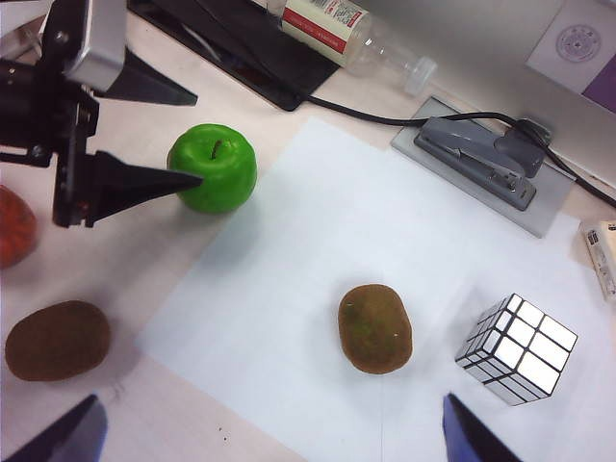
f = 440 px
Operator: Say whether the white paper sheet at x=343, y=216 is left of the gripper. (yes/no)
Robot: no
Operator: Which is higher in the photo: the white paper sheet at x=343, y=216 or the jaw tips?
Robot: The white paper sheet at x=343, y=216 is higher in the photo.
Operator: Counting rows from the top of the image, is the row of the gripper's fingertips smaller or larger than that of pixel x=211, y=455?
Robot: The row number is smaller for the gripper's fingertips.
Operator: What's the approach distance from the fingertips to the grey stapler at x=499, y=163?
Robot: 348 millimetres ahead.
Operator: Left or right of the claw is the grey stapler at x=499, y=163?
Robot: That's right.
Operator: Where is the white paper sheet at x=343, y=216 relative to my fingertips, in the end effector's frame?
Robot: You'd move 32 millimetres right, 137 millimetres down and 322 millimetres forward.
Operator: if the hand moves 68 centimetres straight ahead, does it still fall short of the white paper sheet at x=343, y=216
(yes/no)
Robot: no
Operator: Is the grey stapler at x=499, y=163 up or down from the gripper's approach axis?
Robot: For pointing at the grey stapler at x=499, y=163, the required vertical shift in the end effector's frame is down.
